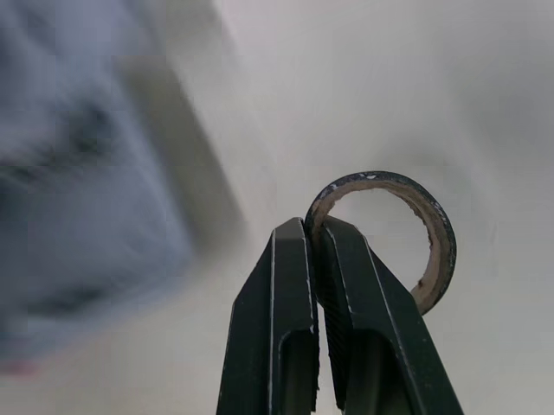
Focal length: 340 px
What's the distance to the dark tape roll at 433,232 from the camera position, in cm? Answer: 8.4 centimeters or so.
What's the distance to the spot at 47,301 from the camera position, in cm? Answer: 12.4 centimeters or so.
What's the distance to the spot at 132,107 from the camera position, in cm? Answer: 12.8 centimeters or so.
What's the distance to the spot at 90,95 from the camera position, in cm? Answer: 12.6 centimeters or so.
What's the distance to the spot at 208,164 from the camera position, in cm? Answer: 12.9 centimeters or so.
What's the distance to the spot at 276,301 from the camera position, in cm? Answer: 6.2 centimeters or so.
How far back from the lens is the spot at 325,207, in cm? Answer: Depth: 9.0 centimeters.
